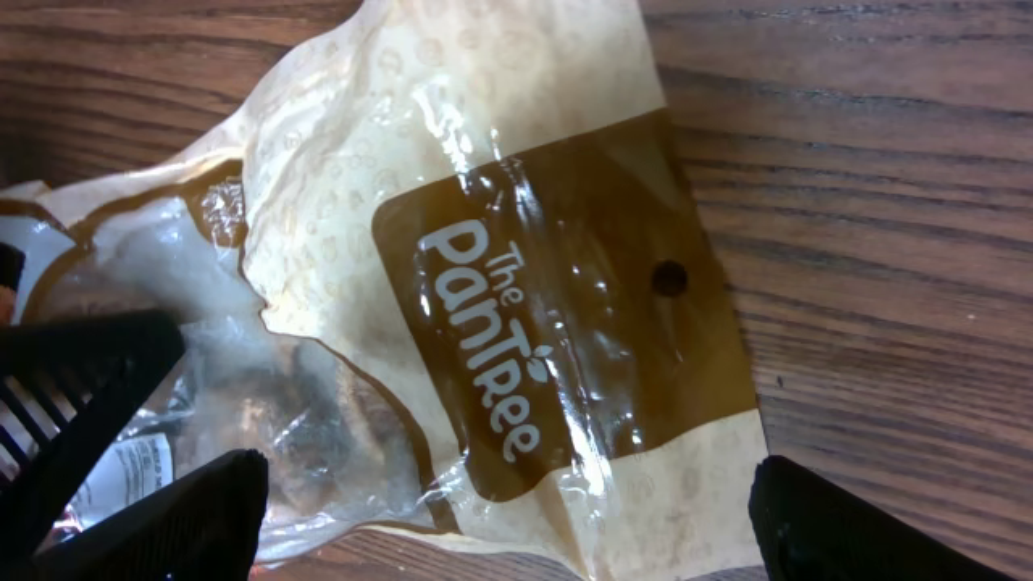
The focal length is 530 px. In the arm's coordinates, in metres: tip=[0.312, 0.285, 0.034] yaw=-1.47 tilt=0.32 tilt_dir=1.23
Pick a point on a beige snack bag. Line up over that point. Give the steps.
Beige snack bag: pixel (472, 239)
Where the gripper would land: (549, 400)
Gap right in the picture ≈ -0.018 m
Gap up in the picture ≈ 0.037 m
Picture right, in the arm's axes = (cos(yaw), sin(yaw)) = (cos(-1.47), sin(-1.47)) = (0.101, -0.995)
Picture up, in the arm's axes = (-sin(yaw), cos(yaw)) = (0.995, 0.101)
Move = gap right * picture right + gap up * picture up = -0.018 * (0.101, -0.995) + 0.037 * (0.995, 0.101) = (0.035, 0.022) m
New position = tip + move = (0.312, 0.285) + (0.035, 0.022) = (0.347, 0.307) m
Distance to move = sqrt(0.035^2 + 0.022^2) = 0.041 m
Lined up already (within 0.02 m)? 0.041 >= 0.02, so no
